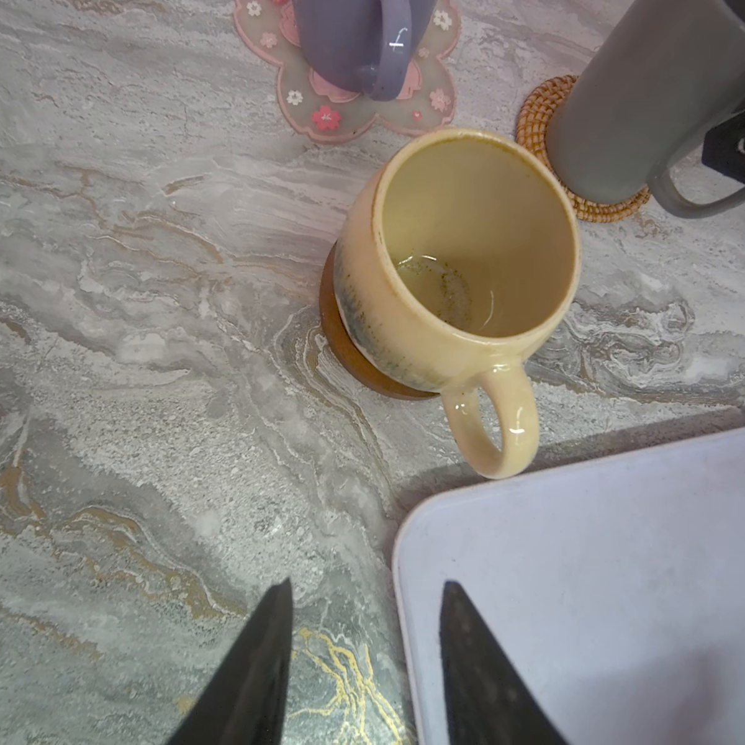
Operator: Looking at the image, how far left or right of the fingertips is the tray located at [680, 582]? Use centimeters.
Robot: Right: 18.5 centimeters.
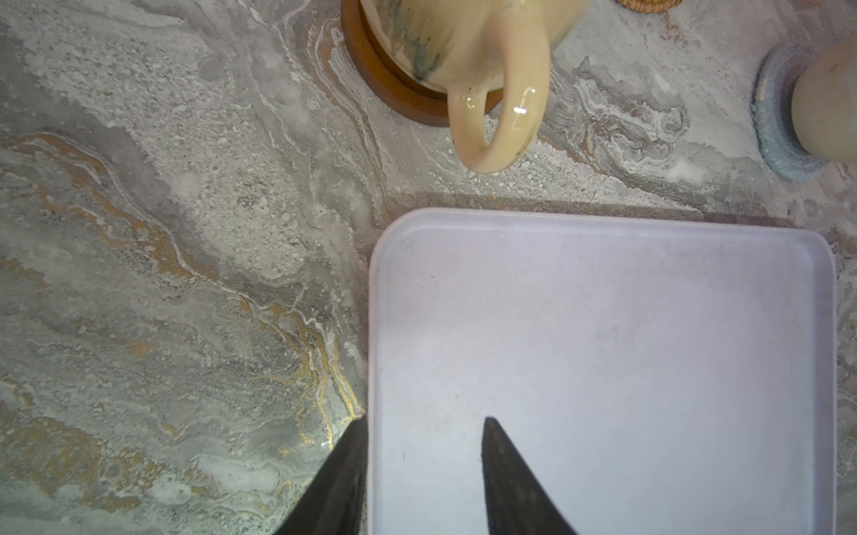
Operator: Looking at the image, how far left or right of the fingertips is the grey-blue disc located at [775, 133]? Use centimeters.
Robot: Right: 28.2 centimeters.
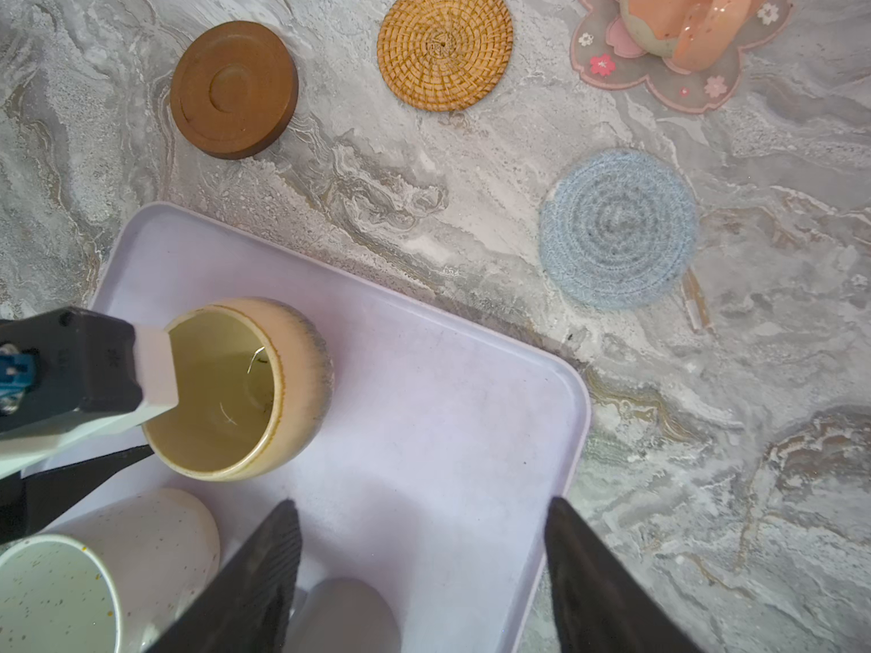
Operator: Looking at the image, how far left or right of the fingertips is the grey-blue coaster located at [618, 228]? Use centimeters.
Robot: Right: 14.1 centimeters.
